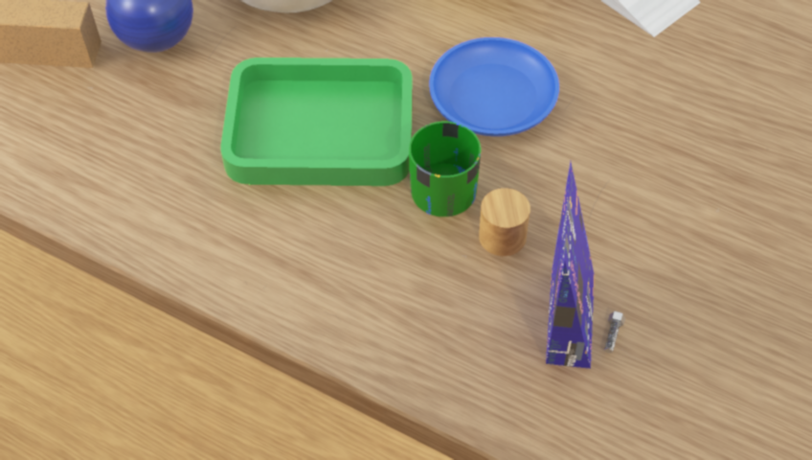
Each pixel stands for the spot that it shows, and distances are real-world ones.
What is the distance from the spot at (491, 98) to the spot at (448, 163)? 73 mm.
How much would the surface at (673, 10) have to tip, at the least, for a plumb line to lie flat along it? 74 deg.
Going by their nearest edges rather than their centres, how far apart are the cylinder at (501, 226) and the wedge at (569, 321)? 26 mm.
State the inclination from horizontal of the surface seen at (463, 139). 89 deg.
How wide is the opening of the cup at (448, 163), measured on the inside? 48 mm.
